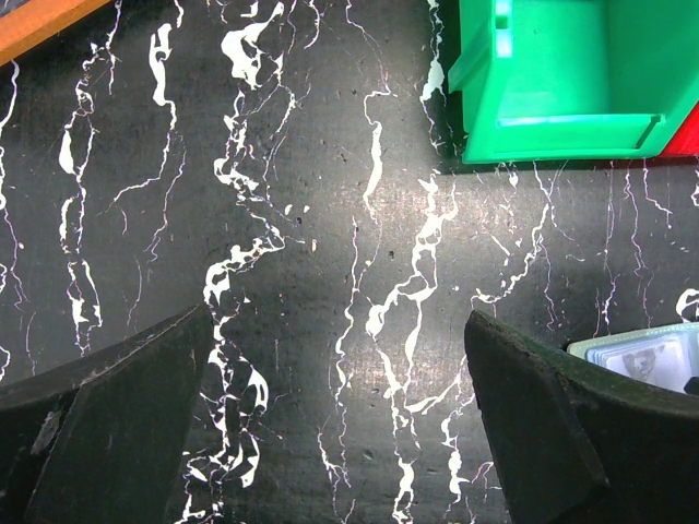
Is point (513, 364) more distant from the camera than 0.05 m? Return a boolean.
true
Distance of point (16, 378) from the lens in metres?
0.275 m
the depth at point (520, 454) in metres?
0.103 m
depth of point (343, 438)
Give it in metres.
0.283 m
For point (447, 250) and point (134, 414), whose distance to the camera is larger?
point (447, 250)
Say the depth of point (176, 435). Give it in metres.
0.119 m
